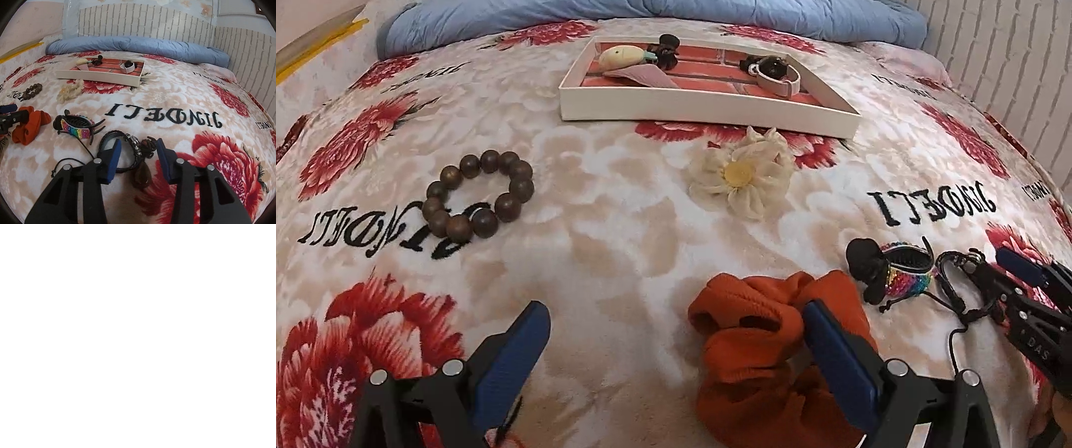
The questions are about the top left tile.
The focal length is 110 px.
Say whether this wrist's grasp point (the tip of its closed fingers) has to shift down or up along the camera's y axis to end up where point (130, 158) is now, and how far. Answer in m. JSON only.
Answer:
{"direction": "down", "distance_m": 0.025}

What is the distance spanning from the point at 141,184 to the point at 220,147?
165 millimetres

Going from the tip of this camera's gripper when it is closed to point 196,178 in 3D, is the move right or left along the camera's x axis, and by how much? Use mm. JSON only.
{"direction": "right", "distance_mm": 43}

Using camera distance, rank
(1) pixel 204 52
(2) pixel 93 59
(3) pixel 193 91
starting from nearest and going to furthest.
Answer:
(3) pixel 193 91, (2) pixel 93 59, (1) pixel 204 52

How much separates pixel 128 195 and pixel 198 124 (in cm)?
19.4

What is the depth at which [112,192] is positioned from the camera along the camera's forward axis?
3.67 inches

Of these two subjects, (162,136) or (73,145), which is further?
(162,136)

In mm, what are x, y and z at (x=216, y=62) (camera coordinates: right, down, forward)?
(722, -466, 700)

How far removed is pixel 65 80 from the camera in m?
0.31

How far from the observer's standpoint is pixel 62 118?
14.3cm

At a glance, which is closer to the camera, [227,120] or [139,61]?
[227,120]

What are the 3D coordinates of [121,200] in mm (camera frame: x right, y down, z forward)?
(-19, 97, 87)

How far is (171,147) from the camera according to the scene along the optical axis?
15.6cm

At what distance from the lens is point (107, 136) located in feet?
0.50

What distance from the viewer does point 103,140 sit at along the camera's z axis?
0.15 m

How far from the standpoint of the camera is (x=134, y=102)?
0.811 ft

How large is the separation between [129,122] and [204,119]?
0.580 feet

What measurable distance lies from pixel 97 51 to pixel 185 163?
97.9 centimetres

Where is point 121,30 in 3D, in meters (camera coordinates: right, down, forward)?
(-0.202, -1.014, 0.998)

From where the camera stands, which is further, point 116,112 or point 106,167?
point 116,112

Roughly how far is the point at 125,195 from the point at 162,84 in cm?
33.0

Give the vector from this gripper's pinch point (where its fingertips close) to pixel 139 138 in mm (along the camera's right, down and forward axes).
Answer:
(1, 4, 38)

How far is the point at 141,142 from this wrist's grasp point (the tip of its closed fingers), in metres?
0.02

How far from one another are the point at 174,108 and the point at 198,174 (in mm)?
193

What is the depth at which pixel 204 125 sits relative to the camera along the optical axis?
0.669 feet

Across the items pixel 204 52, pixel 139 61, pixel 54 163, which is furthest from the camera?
pixel 204 52

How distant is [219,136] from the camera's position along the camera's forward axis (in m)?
0.18
